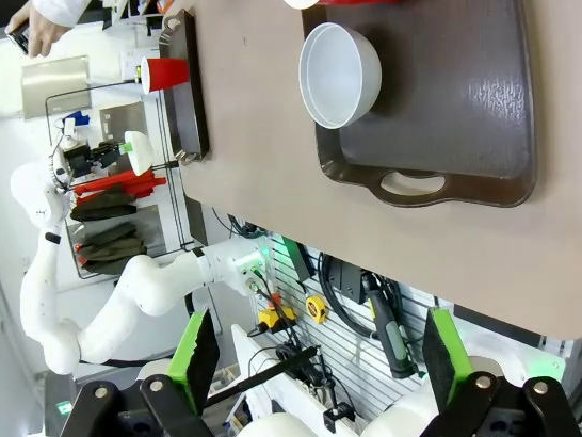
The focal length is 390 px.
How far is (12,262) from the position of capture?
131.36 inches

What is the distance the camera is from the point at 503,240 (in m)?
0.315

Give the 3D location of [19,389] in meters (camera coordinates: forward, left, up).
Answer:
(3.092, 2.895, -1.800)

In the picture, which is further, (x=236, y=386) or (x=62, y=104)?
(x=62, y=104)

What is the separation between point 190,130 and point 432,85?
0.773m

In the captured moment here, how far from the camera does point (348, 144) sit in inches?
18.61

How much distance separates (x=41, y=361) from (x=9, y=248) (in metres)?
1.417

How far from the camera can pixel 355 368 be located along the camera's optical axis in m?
0.890

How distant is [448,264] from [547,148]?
16.7 cm

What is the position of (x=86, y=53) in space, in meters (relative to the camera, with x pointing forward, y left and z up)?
(3.253, 2.060, 1.622)

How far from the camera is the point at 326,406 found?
1007mm

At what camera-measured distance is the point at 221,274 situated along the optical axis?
109.1 cm

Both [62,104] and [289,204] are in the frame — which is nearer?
[289,204]

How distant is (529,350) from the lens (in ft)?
1.458

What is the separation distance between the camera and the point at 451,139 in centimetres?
34.0

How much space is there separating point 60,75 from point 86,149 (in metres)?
3.159

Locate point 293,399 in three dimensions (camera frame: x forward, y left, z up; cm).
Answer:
(110.8, -0.3, -55.8)

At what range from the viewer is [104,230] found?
3.877 meters

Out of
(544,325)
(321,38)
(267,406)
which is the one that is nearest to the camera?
(544,325)

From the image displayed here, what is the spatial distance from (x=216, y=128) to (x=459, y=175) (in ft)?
2.039

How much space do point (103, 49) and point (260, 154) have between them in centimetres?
358.7

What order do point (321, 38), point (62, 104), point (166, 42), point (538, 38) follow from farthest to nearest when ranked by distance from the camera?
point (62, 104) > point (166, 42) > point (321, 38) > point (538, 38)
